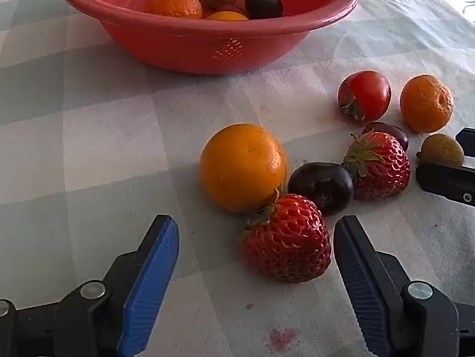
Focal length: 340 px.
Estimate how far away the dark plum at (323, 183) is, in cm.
15.9
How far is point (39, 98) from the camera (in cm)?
19.0
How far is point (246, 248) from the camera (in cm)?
13.6
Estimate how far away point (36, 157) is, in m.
0.165
